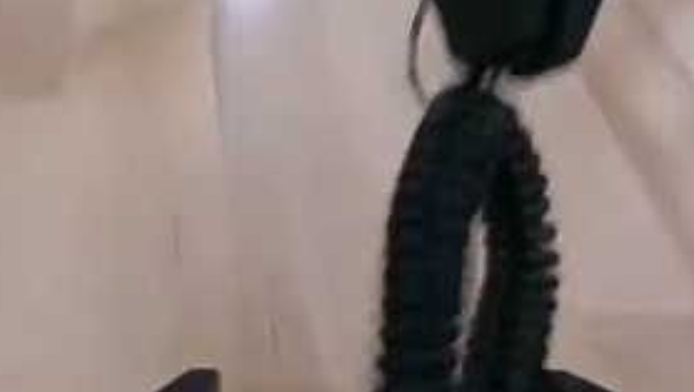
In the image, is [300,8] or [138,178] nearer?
[138,178]

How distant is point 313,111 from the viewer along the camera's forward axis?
261 mm

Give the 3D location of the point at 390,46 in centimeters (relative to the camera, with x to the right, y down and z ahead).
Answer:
(1.5, -5.3, 29.6)

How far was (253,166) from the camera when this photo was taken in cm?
23.6

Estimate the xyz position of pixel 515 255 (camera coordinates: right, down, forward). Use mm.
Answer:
(21, 8, 103)

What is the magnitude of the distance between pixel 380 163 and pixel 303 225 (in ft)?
0.126

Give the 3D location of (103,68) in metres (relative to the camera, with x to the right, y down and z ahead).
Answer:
(-0.077, -0.040, 0.257)

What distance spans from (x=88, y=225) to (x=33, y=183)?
22mm

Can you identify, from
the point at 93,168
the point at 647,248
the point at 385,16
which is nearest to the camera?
the point at 93,168

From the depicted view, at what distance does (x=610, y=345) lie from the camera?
21.2cm

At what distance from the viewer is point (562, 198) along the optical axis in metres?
0.253

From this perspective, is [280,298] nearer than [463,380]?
No

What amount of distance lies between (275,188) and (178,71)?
6.0 centimetres

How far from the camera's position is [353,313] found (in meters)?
0.203

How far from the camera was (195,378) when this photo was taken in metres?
0.101

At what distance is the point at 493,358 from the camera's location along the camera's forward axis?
9.6 centimetres

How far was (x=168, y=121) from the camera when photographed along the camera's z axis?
0.801ft

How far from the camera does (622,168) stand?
0.884 feet

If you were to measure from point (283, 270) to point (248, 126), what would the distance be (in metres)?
0.059

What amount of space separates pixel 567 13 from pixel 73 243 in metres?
0.145

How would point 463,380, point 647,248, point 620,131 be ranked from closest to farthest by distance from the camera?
point 463,380 < point 647,248 < point 620,131

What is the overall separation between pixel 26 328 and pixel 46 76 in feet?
0.317

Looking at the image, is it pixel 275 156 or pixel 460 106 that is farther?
pixel 275 156
